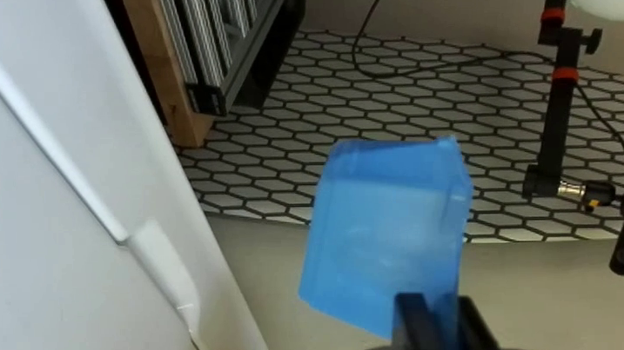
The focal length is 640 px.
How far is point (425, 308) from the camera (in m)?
0.156
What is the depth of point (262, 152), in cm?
95.7
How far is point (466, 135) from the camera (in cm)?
93.2
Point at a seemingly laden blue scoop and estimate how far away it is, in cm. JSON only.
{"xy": [392, 206], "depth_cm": 17.4}
